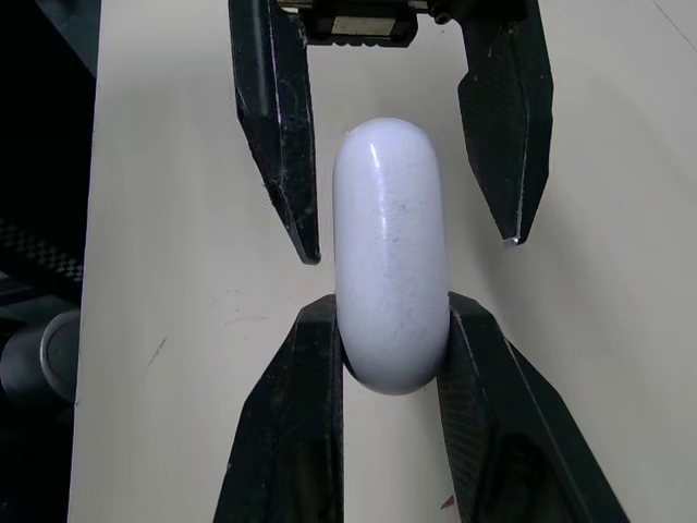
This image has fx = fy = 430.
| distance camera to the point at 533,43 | 10.3 centimetres |
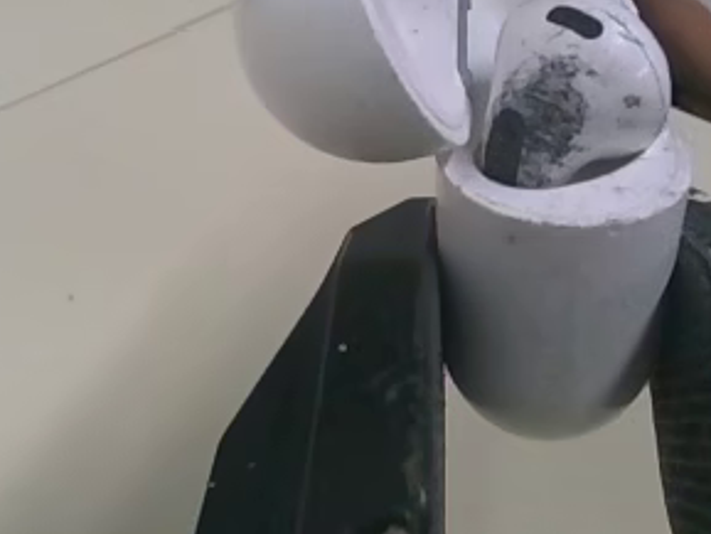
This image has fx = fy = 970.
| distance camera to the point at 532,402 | 8.2 centimetres |
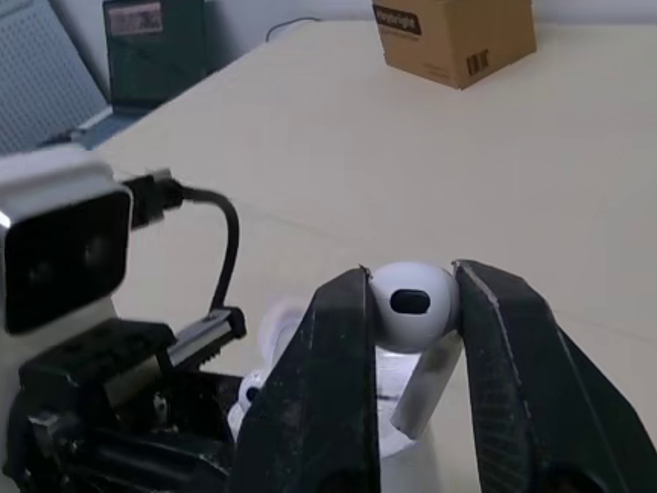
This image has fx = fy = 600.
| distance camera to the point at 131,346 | 18.6 centimetres |
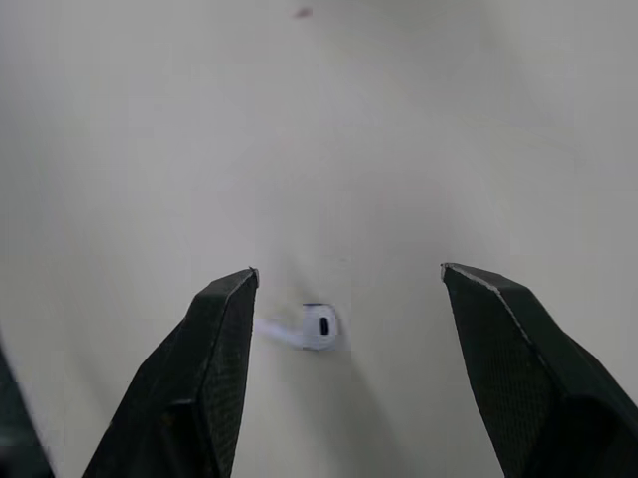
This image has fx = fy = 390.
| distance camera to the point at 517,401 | 6.6 centimetres |
